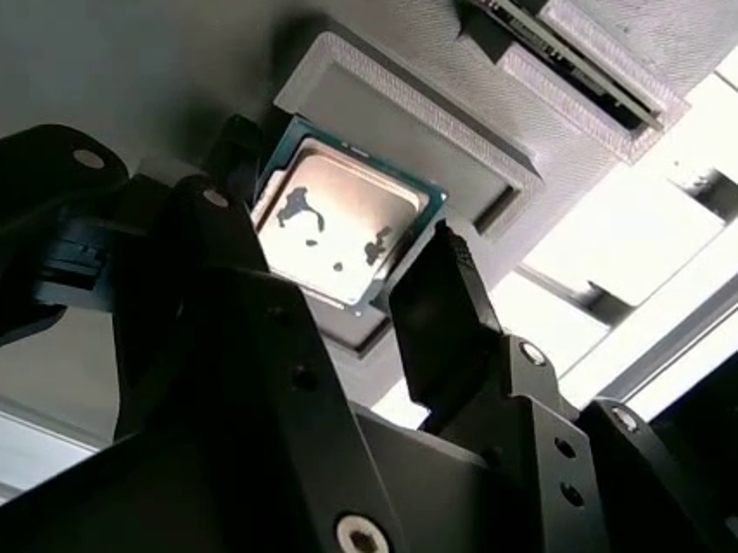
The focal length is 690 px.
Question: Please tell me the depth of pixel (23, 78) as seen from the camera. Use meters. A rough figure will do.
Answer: Around 0.13 meters

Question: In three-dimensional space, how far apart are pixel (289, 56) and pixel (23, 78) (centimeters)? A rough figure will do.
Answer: Around 6 centimeters

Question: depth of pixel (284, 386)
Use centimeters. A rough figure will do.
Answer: Around 8 centimeters

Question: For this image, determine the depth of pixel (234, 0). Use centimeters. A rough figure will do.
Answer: Around 13 centimeters

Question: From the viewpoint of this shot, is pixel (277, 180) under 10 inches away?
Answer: Yes

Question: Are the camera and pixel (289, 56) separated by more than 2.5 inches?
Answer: Yes

